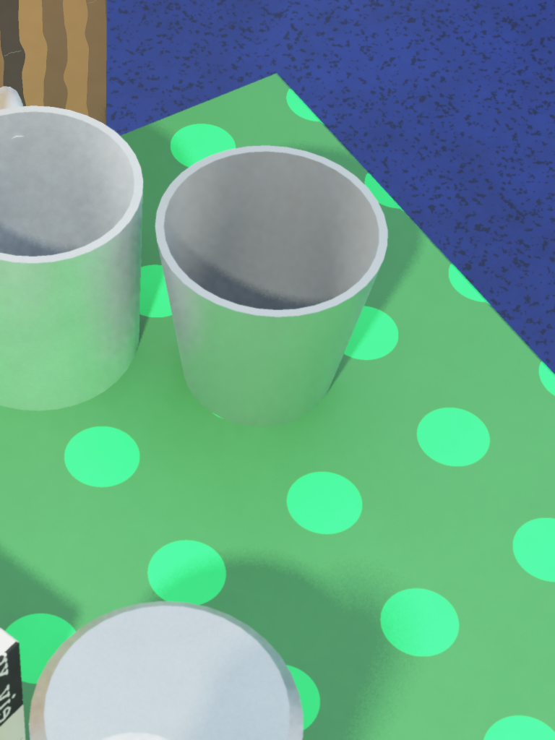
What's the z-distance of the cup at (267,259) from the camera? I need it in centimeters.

73.3 cm.

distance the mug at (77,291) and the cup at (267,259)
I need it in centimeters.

9.2 cm.

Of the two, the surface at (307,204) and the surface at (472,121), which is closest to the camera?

The surface at (307,204).

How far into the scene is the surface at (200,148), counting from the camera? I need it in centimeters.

80.8 cm.

